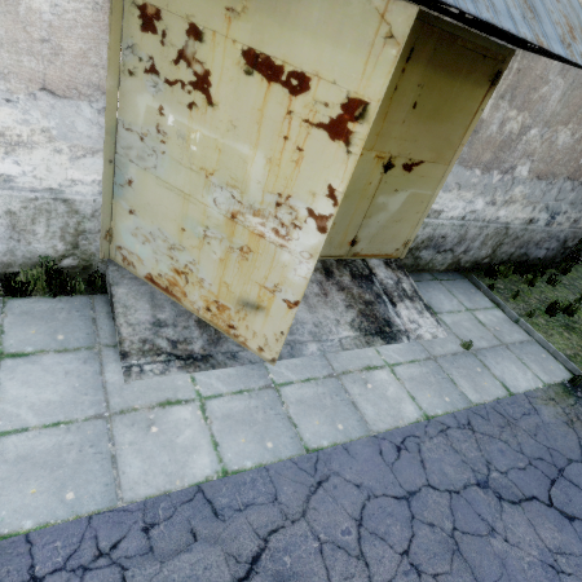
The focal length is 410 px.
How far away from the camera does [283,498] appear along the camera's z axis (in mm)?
4287

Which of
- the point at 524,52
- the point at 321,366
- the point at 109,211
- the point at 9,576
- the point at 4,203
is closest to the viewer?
the point at 9,576

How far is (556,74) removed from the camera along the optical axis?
23.3ft

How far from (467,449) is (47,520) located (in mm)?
4884

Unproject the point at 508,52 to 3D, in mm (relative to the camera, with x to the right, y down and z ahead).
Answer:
(3380, -3691, 6349)

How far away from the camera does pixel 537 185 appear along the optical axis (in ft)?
29.5

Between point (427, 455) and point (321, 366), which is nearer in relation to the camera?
point (427, 455)

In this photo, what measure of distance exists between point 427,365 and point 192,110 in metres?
5.11

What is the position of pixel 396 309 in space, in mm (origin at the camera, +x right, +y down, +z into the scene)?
(1925, 343, 7506)

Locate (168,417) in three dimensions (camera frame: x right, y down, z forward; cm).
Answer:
(-136, 141, 463)

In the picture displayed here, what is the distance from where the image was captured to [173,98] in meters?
4.24

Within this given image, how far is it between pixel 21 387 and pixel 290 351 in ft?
10.7

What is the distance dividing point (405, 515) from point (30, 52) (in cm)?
613

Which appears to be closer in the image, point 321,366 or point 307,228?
point 307,228

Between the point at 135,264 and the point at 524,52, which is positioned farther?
the point at 524,52

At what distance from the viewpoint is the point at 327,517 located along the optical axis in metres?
4.26

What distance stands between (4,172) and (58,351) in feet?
6.86

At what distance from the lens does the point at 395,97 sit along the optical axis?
6034 millimetres

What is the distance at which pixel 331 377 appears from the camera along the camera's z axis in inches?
231

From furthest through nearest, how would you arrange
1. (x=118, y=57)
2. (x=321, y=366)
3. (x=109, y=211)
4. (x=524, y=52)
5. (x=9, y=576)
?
(x=524, y=52) → (x=321, y=366) → (x=109, y=211) → (x=118, y=57) → (x=9, y=576)

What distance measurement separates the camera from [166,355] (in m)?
5.23

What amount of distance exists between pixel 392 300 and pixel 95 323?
496 centimetres

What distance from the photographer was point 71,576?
3.30m
